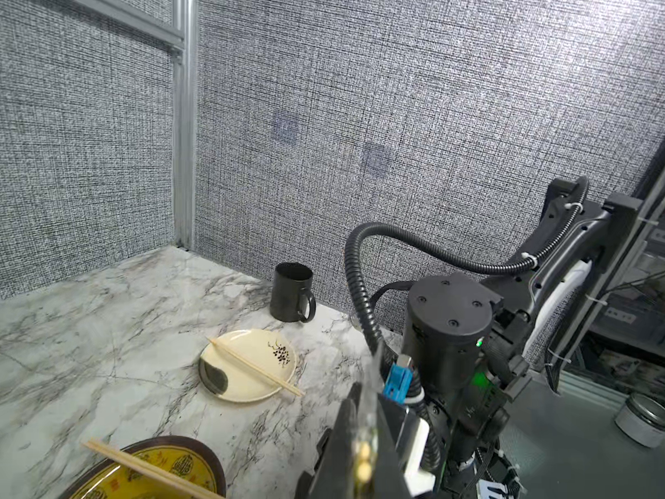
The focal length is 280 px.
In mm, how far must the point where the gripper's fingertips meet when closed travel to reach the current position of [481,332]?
124

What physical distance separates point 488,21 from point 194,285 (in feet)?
2.489

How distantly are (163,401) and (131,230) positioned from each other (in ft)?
1.510

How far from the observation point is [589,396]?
56.3 centimetres

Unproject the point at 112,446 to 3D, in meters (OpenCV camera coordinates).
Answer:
(-0.233, 0.197, 0.314)

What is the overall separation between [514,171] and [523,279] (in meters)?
0.350

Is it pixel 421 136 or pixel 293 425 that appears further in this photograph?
pixel 421 136

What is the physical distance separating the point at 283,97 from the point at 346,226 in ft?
1.021

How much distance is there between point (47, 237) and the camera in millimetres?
563

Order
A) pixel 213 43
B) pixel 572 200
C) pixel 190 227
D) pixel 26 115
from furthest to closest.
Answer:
1. pixel 190 227
2. pixel 213 43
3. pixel 26 115
4. pixel 572 200

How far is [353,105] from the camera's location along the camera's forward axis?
1.994ft

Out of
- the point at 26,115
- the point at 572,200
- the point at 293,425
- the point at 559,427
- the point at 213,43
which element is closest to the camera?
the point at 572,200

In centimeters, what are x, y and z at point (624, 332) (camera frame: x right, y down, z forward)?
(156.9, 41.5, 136.0)

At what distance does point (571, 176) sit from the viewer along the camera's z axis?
50.7 cm

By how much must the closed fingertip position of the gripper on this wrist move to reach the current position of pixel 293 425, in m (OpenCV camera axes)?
(-0.061, 0.180, 0.300)

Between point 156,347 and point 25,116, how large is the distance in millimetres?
416

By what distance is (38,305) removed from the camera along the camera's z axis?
0.500 metres

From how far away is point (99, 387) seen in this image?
1.294 feet

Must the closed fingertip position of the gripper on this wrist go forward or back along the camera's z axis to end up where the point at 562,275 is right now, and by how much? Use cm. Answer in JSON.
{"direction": "forward", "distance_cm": 20.7}

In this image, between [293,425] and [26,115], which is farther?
[26,115]

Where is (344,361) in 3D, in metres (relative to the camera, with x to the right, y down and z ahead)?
(0.026, 0.198, 0.520)

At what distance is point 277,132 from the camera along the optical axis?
0.681 m

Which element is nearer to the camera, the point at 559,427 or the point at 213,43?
the point at 559,427

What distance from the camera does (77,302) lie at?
0.523m

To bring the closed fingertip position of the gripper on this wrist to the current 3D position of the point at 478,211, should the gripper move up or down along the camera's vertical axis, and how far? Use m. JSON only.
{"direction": "up", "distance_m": 0.128}

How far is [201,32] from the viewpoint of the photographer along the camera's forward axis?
2.231 feet

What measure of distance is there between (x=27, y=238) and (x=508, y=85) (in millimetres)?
910
